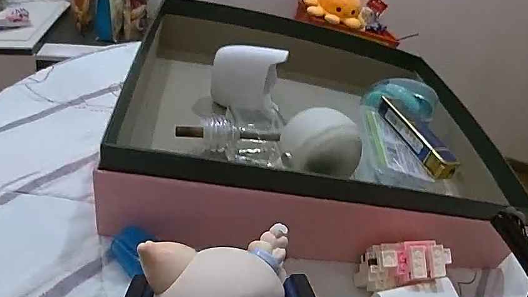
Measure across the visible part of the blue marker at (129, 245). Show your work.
Physical size ≈ 2.2 cm
Edges: (123, 270), (135, 226)
Size in the image = √((135 − 123)² + (270 − 226)²) = 46 px
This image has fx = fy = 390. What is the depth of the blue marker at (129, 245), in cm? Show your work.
Distance = focal length × physical size ÷ size in the image = 390 × 2.2 ÷ 46 = 18.7 cm
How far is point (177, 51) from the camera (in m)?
0.351
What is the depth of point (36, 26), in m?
0.977
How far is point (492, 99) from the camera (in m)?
1.511
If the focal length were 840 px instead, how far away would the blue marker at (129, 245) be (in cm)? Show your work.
Distance = focal length × physical size ÷ size in the image = 840 × 2.2 ÷ 46 = 40.2 cm
